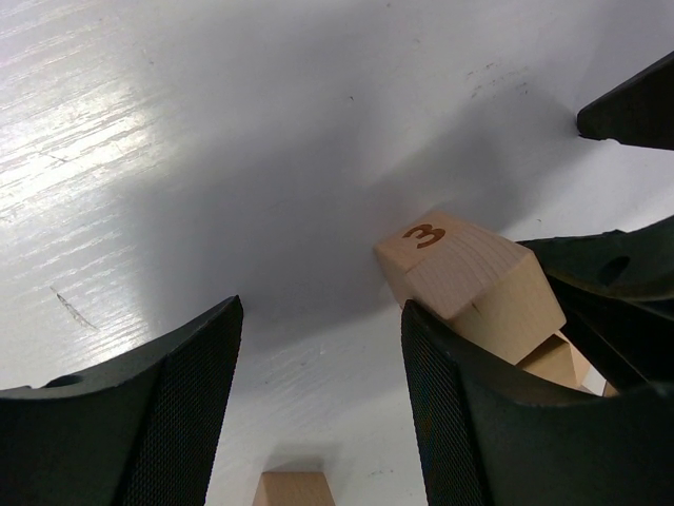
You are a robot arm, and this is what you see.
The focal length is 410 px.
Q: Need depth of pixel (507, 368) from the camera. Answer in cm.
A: That's 8.6 cm.
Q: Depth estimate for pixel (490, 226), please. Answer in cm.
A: Close to 17.6 cm.
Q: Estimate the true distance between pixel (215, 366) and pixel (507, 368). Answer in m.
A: Roughly 0.079 m.
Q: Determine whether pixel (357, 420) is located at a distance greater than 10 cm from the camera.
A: yes
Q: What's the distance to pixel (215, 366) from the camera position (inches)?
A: Maybe 4.7 in.
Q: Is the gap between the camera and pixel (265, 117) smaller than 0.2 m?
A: yes
